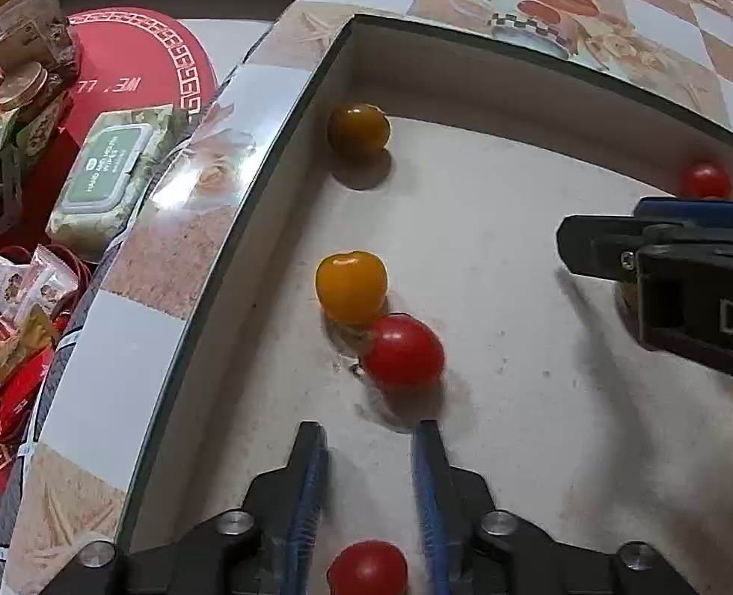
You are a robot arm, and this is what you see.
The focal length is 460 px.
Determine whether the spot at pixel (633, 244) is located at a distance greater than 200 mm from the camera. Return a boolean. False
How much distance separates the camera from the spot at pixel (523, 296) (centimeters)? About 14.8 cm.
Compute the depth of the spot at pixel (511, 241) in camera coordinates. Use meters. About 0.156 m.
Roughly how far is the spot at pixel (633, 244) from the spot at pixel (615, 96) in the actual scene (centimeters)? About 9.2 cm.
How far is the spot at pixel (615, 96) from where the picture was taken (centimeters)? About 15.7 cm.
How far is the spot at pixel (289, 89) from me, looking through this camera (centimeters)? About 19.2 cm.
